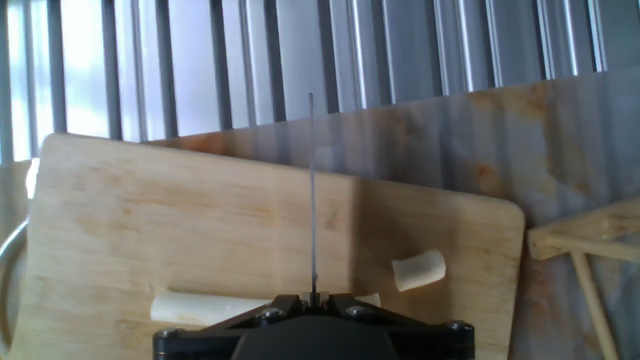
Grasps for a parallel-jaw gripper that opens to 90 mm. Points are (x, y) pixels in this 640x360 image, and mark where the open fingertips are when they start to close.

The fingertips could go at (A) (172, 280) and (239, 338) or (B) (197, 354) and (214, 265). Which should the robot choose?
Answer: B

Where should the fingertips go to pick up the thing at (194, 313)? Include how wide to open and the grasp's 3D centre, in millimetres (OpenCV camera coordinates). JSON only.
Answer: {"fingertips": [[196, 334], [208, 284]], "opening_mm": 33, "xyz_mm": [-80, 88, 300]}

